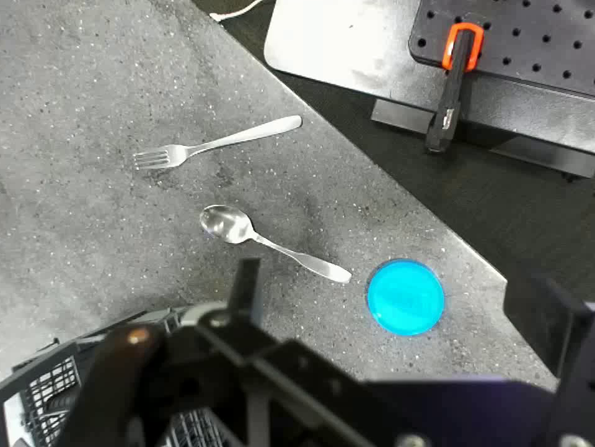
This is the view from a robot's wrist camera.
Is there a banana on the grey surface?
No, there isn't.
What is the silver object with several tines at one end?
It is a metal fork.
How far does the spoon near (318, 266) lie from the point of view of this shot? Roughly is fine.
around 47 cm
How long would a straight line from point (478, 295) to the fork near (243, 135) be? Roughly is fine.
around 28 cm
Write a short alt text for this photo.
A fork, a spoon and a round blue object lie on a speckled grey surface, seen from above past dark gripper parts.
